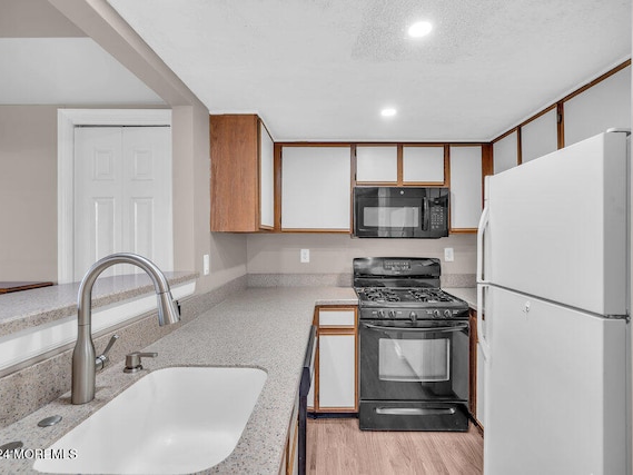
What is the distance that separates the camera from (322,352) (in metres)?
2.70

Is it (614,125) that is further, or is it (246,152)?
(246,152)

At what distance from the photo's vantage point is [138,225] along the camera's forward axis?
261 centimetres

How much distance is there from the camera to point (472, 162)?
3.07 m

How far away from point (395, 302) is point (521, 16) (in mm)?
1817

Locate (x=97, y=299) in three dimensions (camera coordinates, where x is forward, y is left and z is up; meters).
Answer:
(1.19, 0.69, -0.20)

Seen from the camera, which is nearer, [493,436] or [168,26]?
[168,26]

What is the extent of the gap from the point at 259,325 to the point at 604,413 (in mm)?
1390

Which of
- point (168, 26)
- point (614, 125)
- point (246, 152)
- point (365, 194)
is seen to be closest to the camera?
point (168, 26)

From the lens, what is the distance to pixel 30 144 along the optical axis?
2522 mm

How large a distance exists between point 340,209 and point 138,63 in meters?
1.84

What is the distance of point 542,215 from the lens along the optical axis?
1383mm

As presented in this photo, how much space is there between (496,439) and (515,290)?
2.44ft

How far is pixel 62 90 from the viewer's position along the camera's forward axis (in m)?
2.33

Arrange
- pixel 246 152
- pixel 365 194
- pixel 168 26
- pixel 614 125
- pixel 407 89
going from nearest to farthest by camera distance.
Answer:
1. pixel 168 26
2. pixel 614 125
3. pixel 407 89
4. pixel 246 152
5. pixel 365 194

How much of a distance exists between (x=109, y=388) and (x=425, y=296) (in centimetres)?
222

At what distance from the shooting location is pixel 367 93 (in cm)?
208

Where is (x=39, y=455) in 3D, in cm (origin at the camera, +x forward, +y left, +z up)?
(78, 56, -44)

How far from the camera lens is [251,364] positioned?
131 cm

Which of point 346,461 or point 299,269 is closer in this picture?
point 346,461

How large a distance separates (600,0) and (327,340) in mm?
2297

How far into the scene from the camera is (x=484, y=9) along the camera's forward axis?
1288 mm

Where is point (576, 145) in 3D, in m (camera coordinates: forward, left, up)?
(1.22, -0.85, 0.30)
